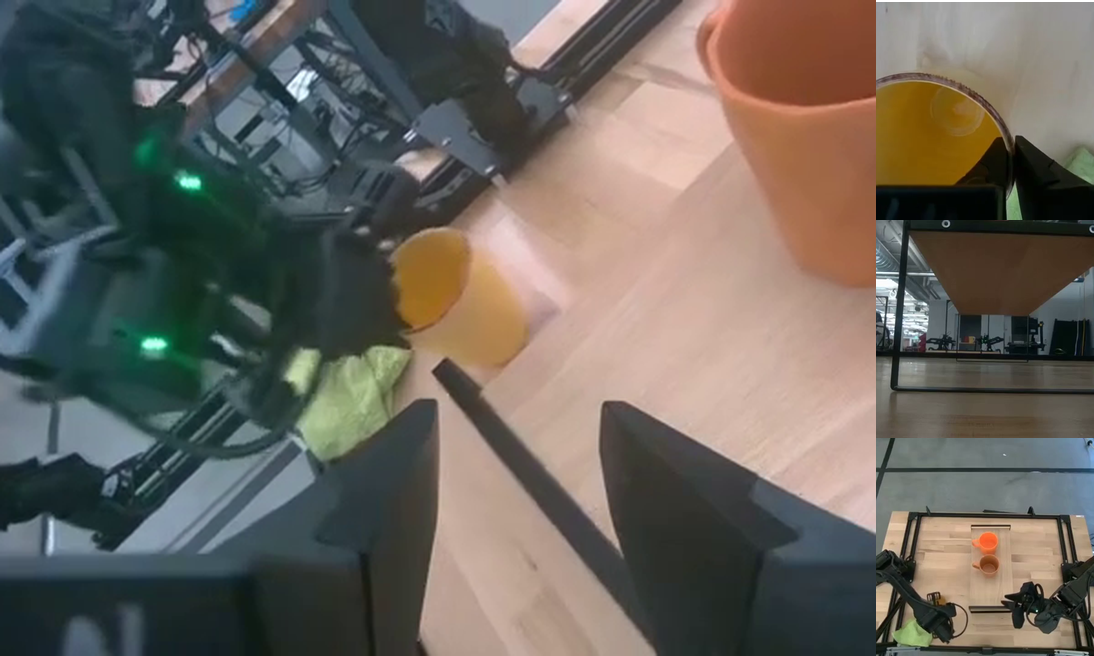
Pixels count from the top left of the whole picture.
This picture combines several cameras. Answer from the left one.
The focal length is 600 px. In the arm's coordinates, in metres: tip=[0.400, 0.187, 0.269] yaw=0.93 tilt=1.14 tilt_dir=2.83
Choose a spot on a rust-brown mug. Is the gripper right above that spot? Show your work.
Rust-brown mug: pixel (860, 125)
Spot straight below the gripper: (736, 591)
Gap right in the picture ≈ 0.080 m
Gap up in the picture ≈ 0.087 m
Picture right, in the arm's axes = (cos(yaw), sin(yaw)) = (cos(0.93), sin(0.93)) = (0.598, 0.802)
Picture up, in the arm's axes = (-sin(yaw), cos(yaw)) = (-0.802, 0.598)
Move = gap right × picture right + gap up × picture up = 0.080 × (0.598, 0.802) + 0.087 × (-0.802, 0.598) = (-0.022, 0.116) m
Goal = tip + move = (0.400, 0.187) + (-0.022, 0.116) = (0.378, 0.303) m
Length of the move = √((-0.022)² + 0.116²) = 0.118 m
Lined up (within 0.02 m)? 0.118 ≥ 0.02, so no
